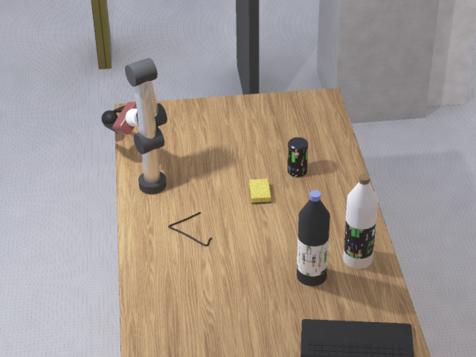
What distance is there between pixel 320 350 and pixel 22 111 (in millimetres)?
2568

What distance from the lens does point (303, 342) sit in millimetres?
2795

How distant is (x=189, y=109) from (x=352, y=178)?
0.691 m

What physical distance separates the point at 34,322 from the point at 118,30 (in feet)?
6.993

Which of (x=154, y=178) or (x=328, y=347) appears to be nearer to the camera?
(x=328, y=347)

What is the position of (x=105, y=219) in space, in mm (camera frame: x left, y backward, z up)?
(550, -4247, -171)

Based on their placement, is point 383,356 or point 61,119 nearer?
point 383,356

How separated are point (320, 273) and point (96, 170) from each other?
180.0cm

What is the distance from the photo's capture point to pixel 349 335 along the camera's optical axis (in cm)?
281.2

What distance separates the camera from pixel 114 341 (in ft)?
12.188

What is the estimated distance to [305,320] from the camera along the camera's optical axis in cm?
285.8

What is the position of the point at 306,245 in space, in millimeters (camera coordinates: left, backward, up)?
(-194, -2892, -190)

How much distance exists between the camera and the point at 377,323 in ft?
9.335

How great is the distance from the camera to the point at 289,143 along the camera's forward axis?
3.330 meters

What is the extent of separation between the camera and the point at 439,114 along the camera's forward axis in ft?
15.799

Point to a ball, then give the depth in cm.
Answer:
(108,117), 345.3 cm

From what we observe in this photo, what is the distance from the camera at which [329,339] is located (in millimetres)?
2802

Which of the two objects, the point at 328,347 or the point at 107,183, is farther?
the point at 107,183
